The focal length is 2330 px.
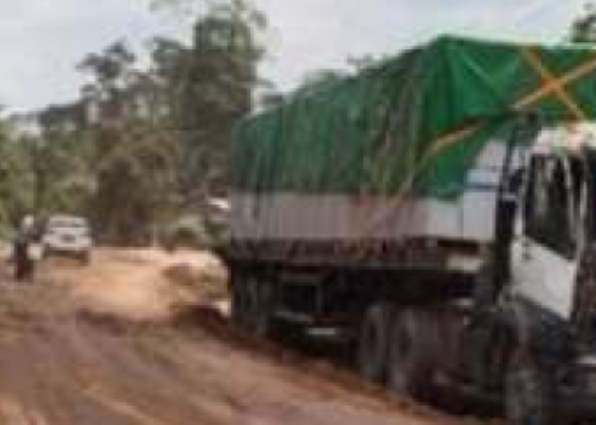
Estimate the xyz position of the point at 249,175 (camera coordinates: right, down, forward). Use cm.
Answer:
(-77, -59, 3718)

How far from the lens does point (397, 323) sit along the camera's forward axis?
2485cm

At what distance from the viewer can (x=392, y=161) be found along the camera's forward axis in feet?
83.7

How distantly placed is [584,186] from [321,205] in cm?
1187

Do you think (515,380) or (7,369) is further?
(7,369)

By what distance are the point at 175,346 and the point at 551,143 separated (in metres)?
13.3

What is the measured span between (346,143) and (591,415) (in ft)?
37.1

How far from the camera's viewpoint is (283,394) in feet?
76.3

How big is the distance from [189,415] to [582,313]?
396cm

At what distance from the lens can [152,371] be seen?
2613 cm

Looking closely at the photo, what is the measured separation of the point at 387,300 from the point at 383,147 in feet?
5.76

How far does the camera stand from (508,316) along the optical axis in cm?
1968

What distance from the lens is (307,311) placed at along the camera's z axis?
3063 cm

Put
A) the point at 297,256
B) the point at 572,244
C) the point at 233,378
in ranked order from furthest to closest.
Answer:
the point at 297,256 > the point at 233,378 > the point at 572,244

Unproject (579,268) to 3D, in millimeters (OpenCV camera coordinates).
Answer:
(2182, 438, 18049)

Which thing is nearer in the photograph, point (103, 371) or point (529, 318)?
point (529, 318)

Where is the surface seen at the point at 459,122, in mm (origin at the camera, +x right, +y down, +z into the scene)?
(1624, -905, 23459)

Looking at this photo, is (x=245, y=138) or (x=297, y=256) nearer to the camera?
(x=297, y=256)

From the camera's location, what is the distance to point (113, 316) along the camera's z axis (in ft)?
133

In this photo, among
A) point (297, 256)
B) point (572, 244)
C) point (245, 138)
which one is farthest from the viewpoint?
point (245, 138)

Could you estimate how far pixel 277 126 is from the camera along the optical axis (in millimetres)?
34634

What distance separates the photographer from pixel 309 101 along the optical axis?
31.8 meters

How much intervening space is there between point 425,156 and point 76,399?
462 centimetres
